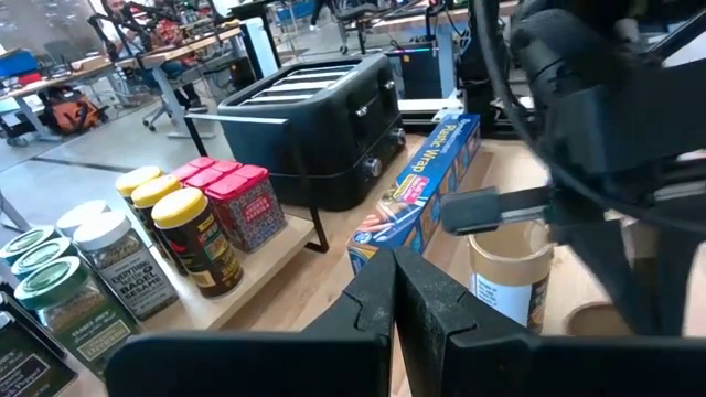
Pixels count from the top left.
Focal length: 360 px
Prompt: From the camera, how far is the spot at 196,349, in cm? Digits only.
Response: 3.4

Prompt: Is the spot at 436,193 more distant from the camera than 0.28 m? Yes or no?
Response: Yes

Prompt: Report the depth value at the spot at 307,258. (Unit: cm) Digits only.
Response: 46.6

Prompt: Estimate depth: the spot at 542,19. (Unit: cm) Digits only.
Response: 17.4

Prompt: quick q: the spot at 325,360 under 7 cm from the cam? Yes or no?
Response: Yes

